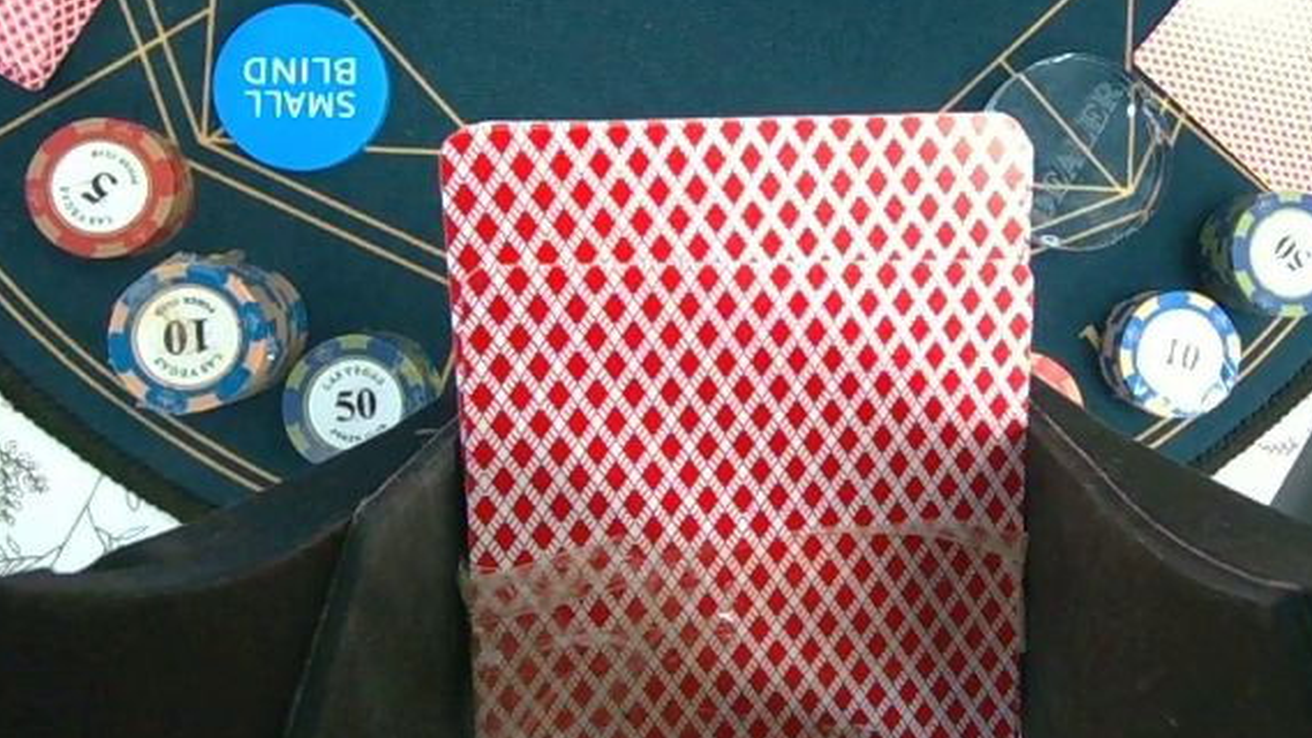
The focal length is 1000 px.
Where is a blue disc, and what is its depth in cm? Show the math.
Location: (300, 88)
Endpoints: (213, 87), (388, 87)
Span in the image = 388 - 213 = 175 px
Actual span: about 5.1 cm
Depth = focal length * actual span / span in the image = 1000 * 5.1 / 175 = 29.1 cm
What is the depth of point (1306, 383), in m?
0.333
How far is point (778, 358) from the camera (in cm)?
10.8
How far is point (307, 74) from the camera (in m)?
0.294
